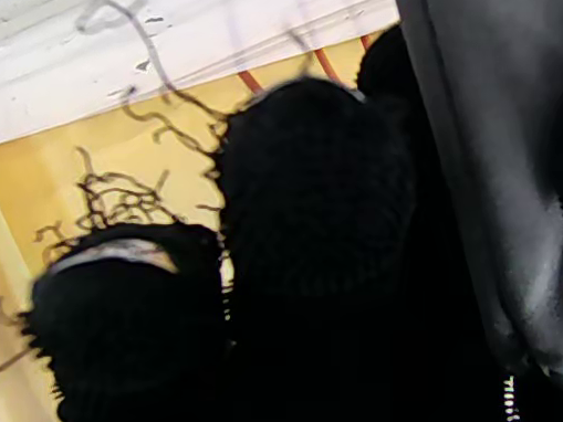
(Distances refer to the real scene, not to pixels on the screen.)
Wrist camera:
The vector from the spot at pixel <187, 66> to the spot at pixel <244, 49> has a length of 5.1 cm.
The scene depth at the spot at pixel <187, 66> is 52.2 cm.
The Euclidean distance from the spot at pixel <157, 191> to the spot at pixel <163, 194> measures 0.5 cm.
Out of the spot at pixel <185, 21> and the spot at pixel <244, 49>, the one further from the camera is the spot at pixel <244, 49>.
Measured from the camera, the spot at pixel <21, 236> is 53.0 cm away.
